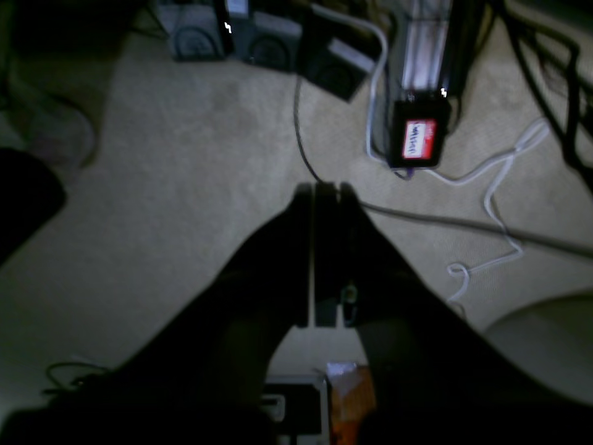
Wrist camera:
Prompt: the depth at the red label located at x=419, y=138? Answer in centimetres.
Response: 62.5 cm

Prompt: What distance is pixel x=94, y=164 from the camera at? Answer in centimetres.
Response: 79.4 cm

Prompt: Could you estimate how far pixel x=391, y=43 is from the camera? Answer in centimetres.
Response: 57.9 cm

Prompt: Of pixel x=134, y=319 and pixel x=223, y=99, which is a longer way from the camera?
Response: pixel x=134, y=319

